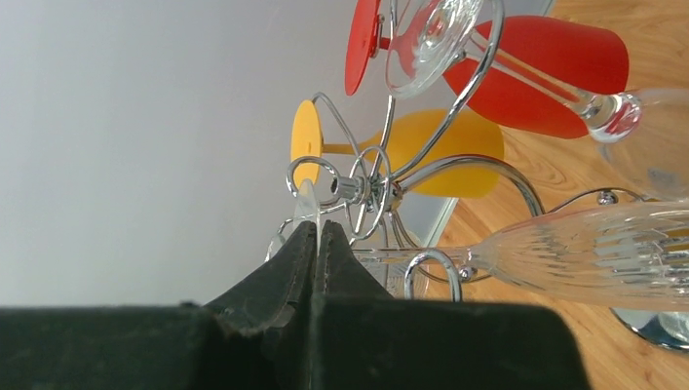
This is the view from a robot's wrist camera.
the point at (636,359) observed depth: 40cm
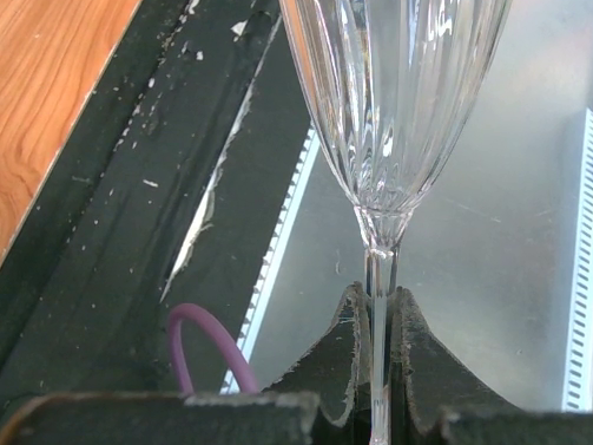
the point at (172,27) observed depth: 39cm
